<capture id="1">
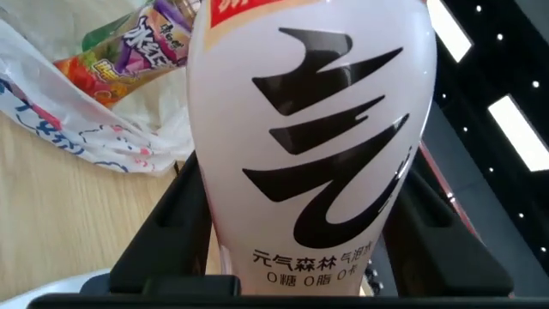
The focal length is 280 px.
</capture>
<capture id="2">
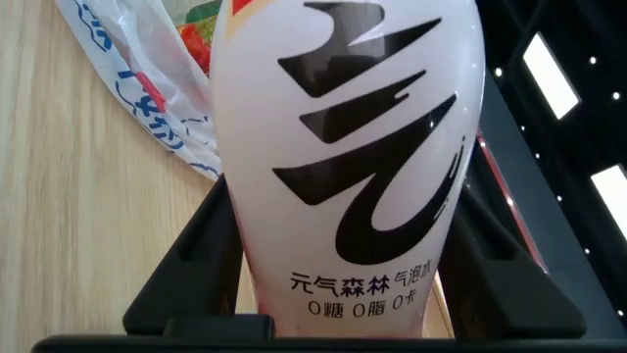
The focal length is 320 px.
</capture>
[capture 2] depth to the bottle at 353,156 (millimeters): 63
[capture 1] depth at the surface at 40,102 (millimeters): 200
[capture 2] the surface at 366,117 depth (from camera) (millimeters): 60
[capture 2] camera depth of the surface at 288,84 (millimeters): 60
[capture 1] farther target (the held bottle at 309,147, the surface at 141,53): surface at 141,53
